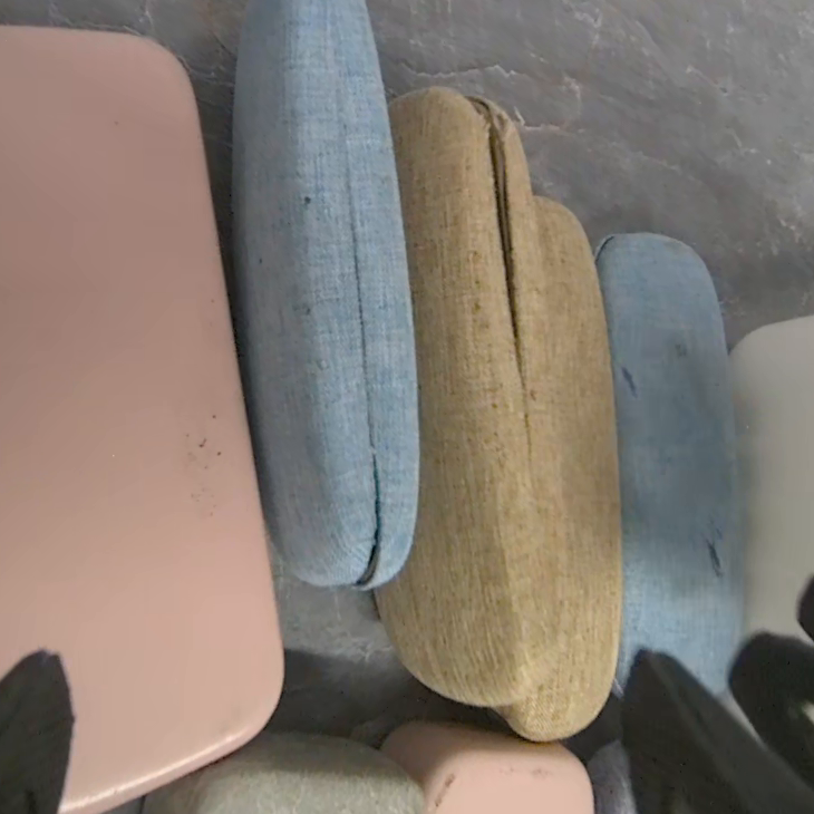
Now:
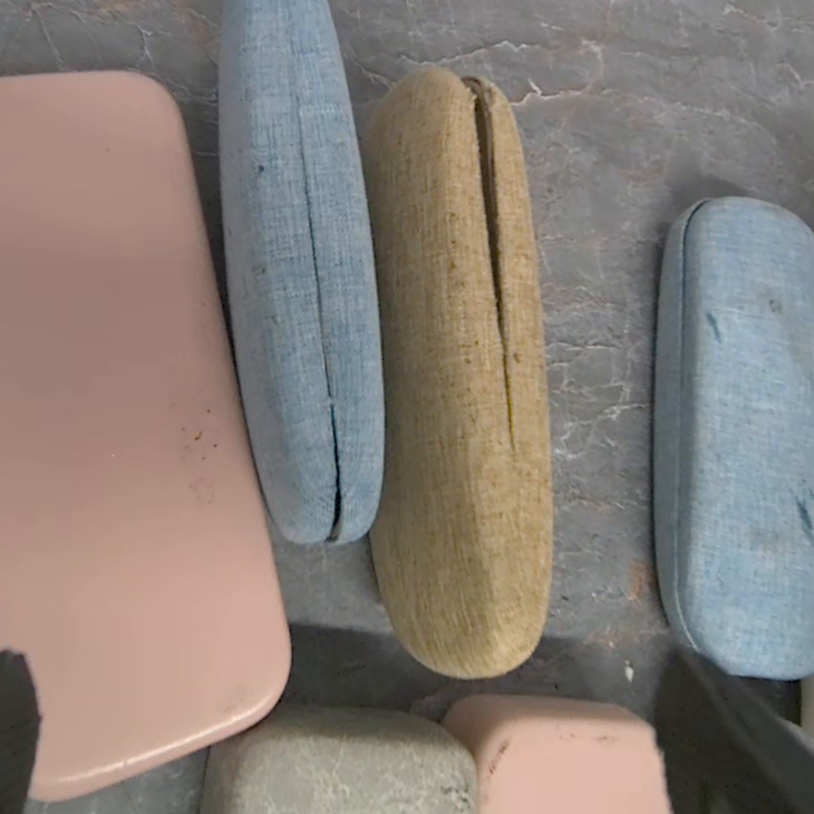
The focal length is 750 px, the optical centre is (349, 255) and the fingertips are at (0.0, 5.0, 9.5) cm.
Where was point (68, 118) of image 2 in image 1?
[83, 88]
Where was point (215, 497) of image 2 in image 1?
[217, 510]
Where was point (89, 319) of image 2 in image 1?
[89, 312]
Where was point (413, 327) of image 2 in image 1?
[433, 366]
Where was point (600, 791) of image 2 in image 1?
out of view
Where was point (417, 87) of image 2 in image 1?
[428, 110]
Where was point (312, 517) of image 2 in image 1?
[346, 568]
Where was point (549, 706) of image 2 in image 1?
[490, 738]
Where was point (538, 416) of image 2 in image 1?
[551, 452]
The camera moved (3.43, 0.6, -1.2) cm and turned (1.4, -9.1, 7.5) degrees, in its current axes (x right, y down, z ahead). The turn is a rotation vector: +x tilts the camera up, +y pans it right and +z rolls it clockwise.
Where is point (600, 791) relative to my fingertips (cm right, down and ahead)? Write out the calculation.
Same point in image 1: out of view, so can't triangulate
Depth ≈ 21.0 cm
Right of the camera ≈ 7.0 cm
Down from the camera ≈ 14.1 cm
Offset = (right, down, depth) - fingertips = (7.0, 14.1, 21.0) - (0.0, 5.0, 9.5) = (7.0, 9.1, 11.5) cm
Between the fingers? no
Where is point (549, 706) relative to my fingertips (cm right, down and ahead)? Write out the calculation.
Same point in image 1: (490, 738)
Lens distortion: small
Corrected for the turn = (490, 738) rotated by (-1.4, 9.1, -7.5) degrees = (690, 758)
Disparity in x = 690 - 549 = 141 px
Pixels from centre = 690 - 349 = 341 px
Depth = (focal length · move right - pixels from centre · move ahead) / disparity = (750 · 3.43 - 341 · (-1.2)) / 141 = (2572.5 - (-409.2)) / 141 = 2981.7 / 141 = 21.1 cm
Right of the camera ≈ 5.6 cm
Down from the camera ≈ 11.9 cm
Offset = (right, down, depth) - fingertips = (5.6, 11.9, 21.1) - (0.0, 5.0, 9.5) = (5.6, 6.9, 11.6) cm
Between the fingers? no
